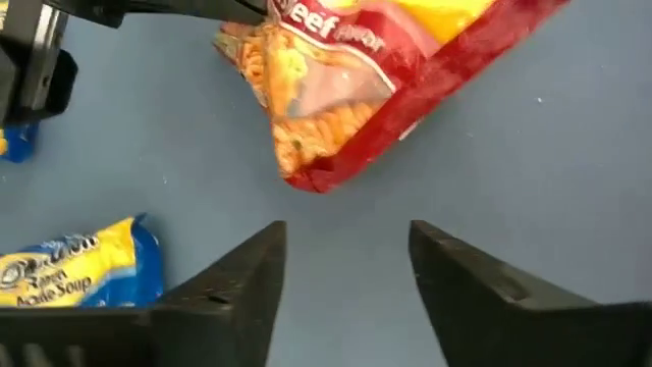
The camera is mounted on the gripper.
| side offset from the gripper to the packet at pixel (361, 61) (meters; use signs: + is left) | -0.004 |
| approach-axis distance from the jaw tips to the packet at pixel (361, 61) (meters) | 0.040 |
